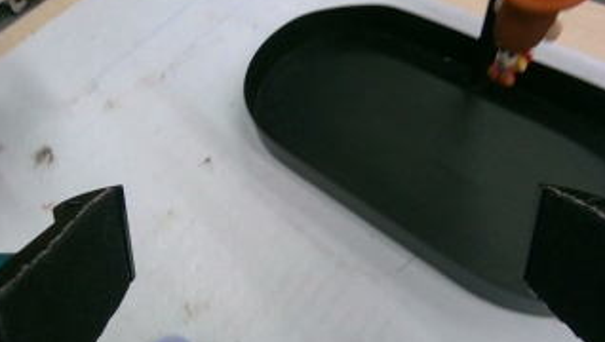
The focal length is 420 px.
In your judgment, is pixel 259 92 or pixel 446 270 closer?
pixel 446 270

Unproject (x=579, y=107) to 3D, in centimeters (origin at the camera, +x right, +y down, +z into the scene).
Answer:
(18.4, -4.2, 28.4)

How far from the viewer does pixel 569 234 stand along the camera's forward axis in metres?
0.080

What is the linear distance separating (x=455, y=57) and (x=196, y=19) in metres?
0.252

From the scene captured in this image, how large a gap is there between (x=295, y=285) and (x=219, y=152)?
12.4 cm

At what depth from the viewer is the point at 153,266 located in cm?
28.0

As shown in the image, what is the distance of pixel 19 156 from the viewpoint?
1.174 feet

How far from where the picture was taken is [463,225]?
0.264m

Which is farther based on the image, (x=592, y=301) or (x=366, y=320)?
(x=366, y=320)

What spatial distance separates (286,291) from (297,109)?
14.7cm

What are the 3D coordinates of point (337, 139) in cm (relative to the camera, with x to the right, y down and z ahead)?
(2.6, -2.3, 31.3)

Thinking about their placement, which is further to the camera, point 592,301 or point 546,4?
point 546,4

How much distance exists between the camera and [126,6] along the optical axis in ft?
1.490

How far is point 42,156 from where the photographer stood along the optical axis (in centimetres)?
35.3

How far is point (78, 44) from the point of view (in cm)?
43.1

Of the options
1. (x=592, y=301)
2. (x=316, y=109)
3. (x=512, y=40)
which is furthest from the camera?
(x=316, y=109)

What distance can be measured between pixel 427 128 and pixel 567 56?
0.127 meters

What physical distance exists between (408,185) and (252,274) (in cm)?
12.1

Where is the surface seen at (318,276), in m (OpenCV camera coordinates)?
(0.010, 0.067, 0.260)

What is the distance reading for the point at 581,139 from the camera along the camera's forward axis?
0.282 m

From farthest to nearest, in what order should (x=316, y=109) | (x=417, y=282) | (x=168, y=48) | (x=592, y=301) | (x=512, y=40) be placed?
1. (x=168, y=48)
2. (x=316, y=109)
3. (x=417, y=282)
4. (x=512, y=40)
5. (x=592, y=301)

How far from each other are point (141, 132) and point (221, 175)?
0.306 feet

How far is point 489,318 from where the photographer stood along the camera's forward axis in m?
0.235
